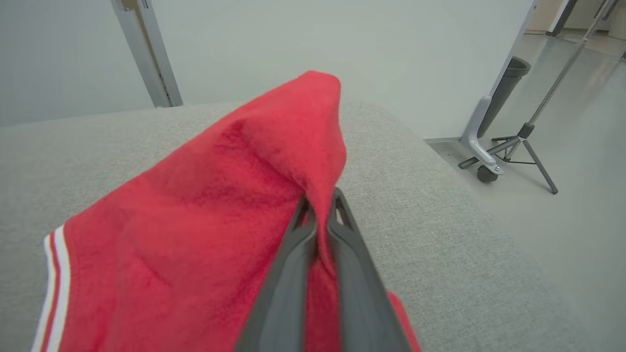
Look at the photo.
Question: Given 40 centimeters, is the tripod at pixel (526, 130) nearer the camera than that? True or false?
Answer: false

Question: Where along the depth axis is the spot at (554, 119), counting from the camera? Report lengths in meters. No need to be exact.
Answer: 1.33

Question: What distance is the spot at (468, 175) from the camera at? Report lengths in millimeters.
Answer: 956

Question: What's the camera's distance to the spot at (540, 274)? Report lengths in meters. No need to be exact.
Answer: 0.18

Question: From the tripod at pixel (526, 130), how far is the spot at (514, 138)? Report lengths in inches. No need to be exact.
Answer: 2

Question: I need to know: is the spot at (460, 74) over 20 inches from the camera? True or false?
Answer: true

